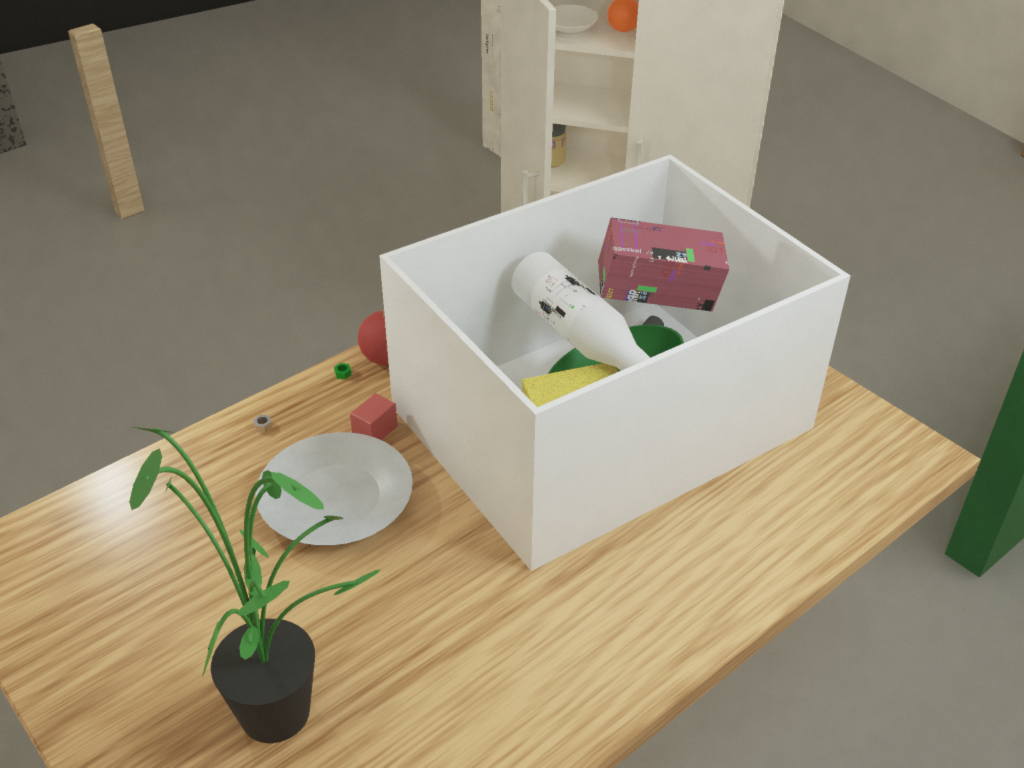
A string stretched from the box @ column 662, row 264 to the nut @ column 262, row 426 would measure 0.50 metres.
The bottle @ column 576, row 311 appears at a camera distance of 1.24 metres.
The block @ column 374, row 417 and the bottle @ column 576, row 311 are 0.26 metres apart.
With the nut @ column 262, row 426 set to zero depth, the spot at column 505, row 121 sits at 1.12 metres.
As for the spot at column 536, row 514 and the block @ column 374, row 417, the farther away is the block @ column 374, row 417.
